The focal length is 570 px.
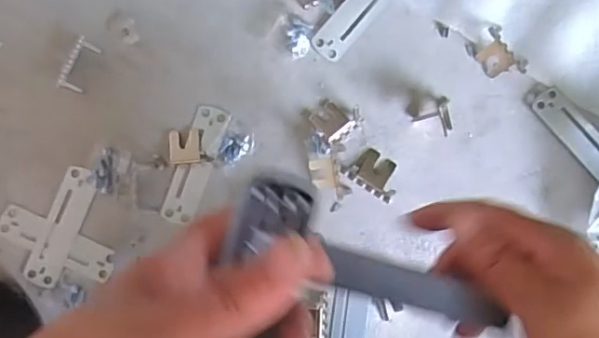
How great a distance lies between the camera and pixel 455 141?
1.507ft

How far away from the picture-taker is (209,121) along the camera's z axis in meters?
0.460

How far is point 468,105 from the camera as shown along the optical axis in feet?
1.509

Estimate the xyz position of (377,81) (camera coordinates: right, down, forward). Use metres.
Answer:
(0.063, -0.071, 0.461)

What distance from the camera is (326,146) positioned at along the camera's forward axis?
1.464 ft

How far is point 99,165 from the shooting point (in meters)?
0.458

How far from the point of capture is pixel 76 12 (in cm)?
46.2

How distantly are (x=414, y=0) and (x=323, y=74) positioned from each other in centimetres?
9.5

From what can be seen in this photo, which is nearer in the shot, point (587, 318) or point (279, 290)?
point (279, 290)

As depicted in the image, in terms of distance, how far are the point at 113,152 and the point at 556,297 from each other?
33.6 centimetres

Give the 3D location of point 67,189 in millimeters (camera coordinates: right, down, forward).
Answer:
(-181, 16, 460)

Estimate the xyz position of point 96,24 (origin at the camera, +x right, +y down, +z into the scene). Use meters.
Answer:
(-0.161, -0.115, 0.460)

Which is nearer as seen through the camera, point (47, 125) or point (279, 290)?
point (279, 290)

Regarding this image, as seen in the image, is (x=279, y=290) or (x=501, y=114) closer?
(x=279, y=290)

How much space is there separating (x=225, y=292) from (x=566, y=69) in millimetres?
382

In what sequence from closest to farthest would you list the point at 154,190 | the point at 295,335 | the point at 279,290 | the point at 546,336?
the point at 279,290 < the point at 295,335 < the point at 546,336 < the point at 154,190

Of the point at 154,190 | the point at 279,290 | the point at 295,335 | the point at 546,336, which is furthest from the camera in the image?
the point at 154,190

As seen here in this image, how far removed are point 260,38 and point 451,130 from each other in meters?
0.170

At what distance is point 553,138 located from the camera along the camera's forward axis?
461 millimetres

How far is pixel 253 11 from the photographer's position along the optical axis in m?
0.454

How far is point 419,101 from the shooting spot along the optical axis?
0.462 m

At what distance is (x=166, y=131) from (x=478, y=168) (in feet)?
0.826

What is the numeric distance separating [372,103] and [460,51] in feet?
0.275
